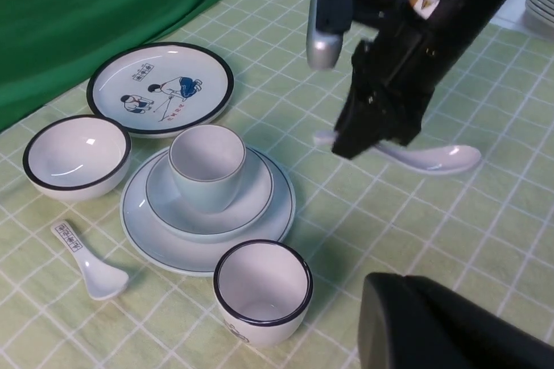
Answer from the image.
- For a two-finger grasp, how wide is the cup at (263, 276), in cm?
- 7.6 cm
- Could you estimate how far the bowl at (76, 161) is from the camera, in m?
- 0.575 m
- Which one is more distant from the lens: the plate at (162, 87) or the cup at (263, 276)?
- the plate
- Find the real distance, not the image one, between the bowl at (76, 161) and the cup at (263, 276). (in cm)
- 25.7 cm
